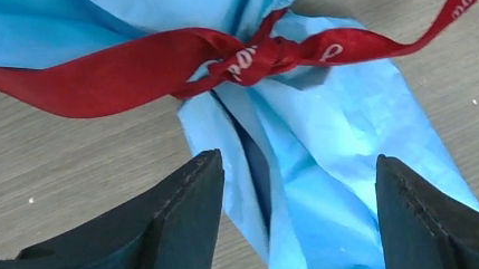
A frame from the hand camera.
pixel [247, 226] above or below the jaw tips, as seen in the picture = Below.
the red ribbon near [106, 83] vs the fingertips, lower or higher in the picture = Higher.
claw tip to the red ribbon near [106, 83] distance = 0.069 m.
